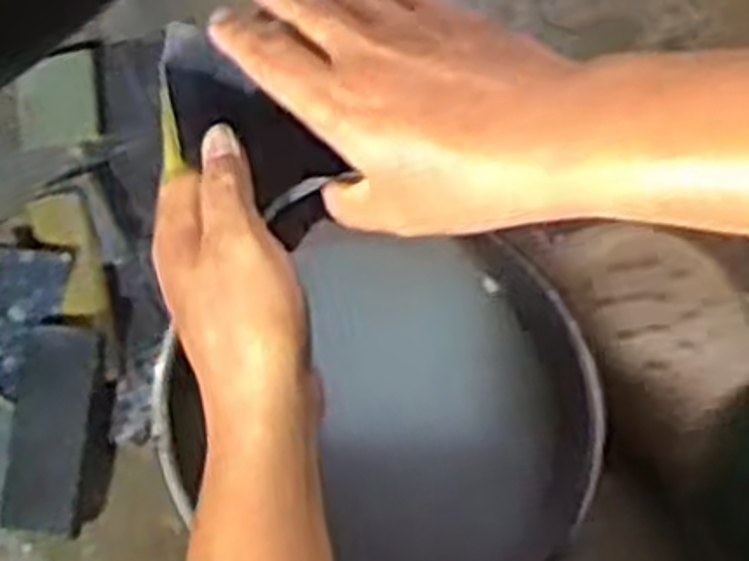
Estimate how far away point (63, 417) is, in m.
0.878
